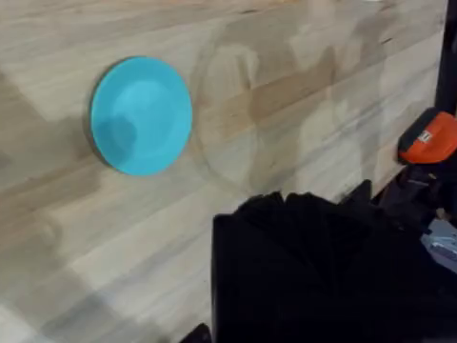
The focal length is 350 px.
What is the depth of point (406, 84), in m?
0.80
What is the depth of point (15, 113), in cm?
27.2
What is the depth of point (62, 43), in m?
0.28
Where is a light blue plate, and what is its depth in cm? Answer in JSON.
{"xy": [141, 104], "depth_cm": 34.1}
